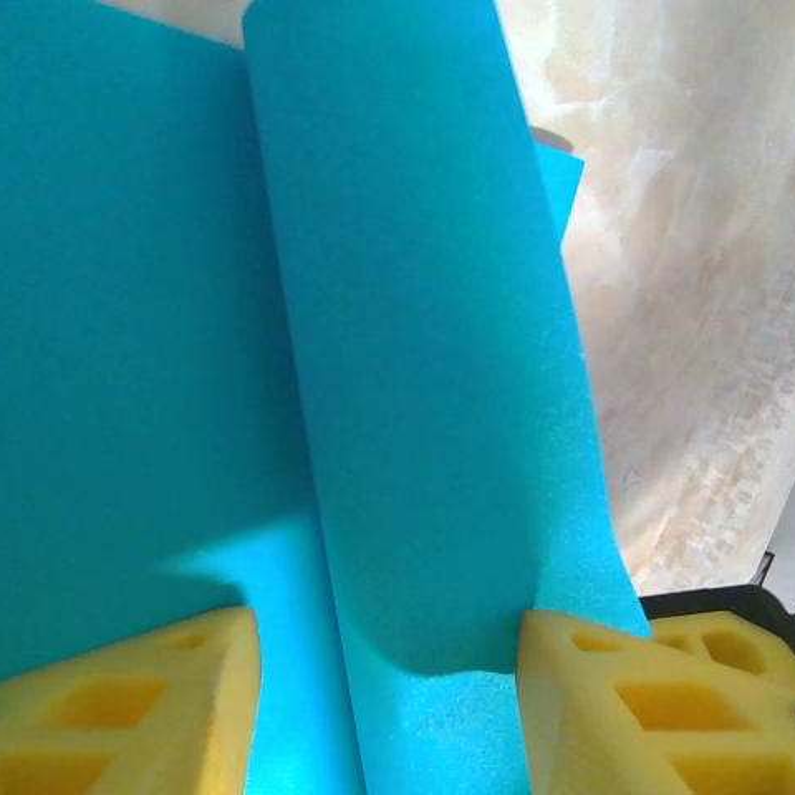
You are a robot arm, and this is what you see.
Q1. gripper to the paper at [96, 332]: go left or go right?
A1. Left.

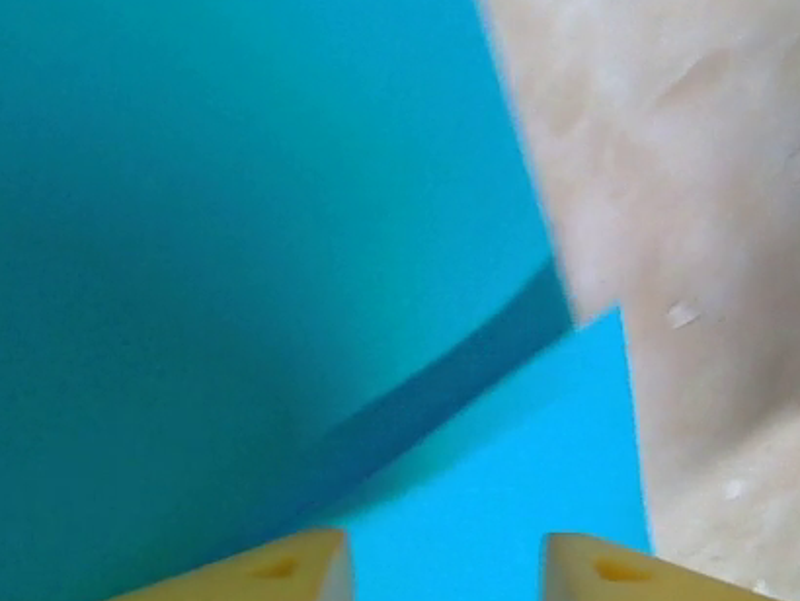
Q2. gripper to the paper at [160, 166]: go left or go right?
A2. Left.

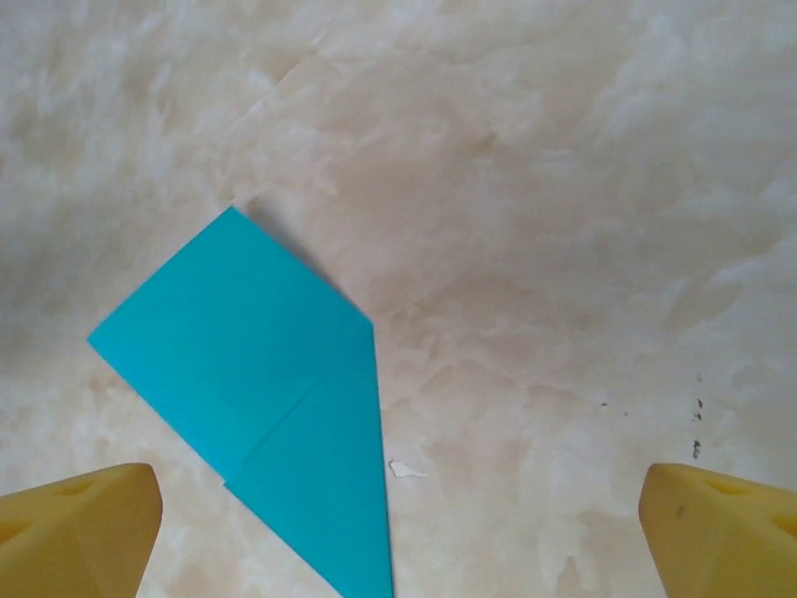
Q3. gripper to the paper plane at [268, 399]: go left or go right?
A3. Left.

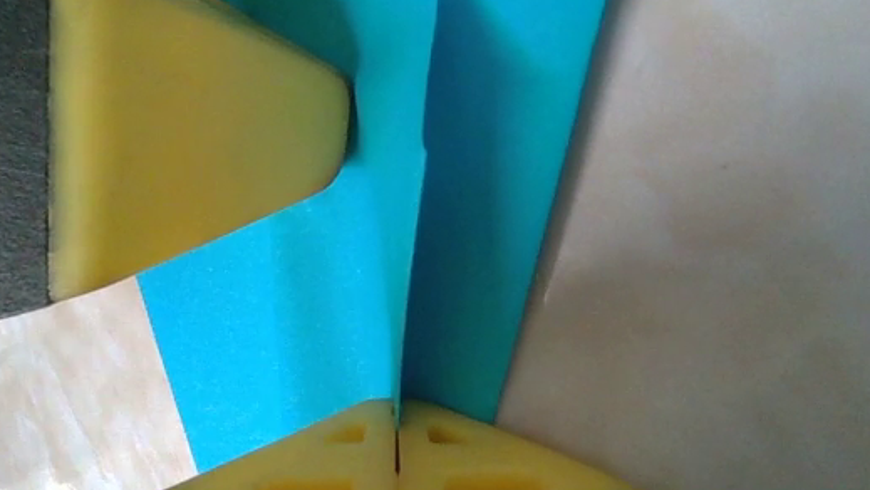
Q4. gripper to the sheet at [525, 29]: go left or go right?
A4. Right.

